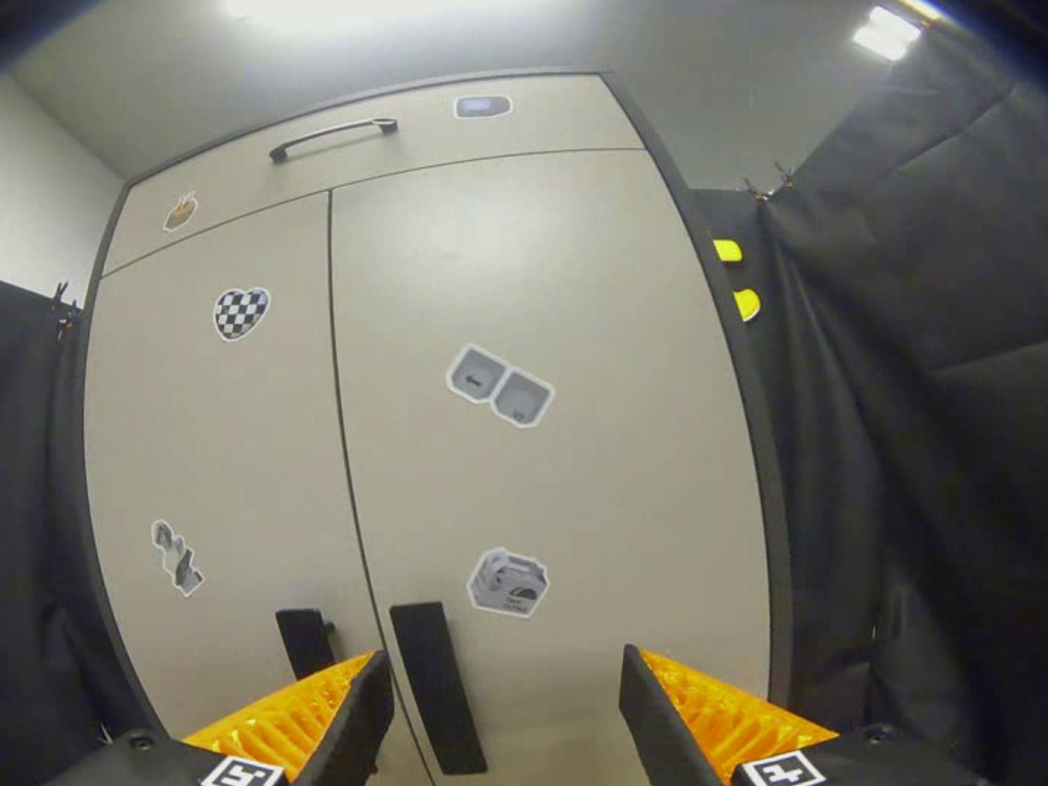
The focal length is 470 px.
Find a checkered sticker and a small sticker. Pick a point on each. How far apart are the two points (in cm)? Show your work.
Checkered sticker: at (244, 304), depth ≈ 23.0 cm
Small sticker: at (510, 578), depth ≈ 22.6 cm
Offset across the image ≈ 23.1 cm
Depth offset = 23.0 - 22.6 = 0.4 cm
Total distance = √(offset across the image² + depth offset²) = √(23.1² + 0.4²) = 23.1 cm
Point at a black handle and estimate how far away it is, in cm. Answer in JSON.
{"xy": [419, 622], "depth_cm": 21.1}
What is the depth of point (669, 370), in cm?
23.3
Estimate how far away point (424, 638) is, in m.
0.21
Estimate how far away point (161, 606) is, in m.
0.22
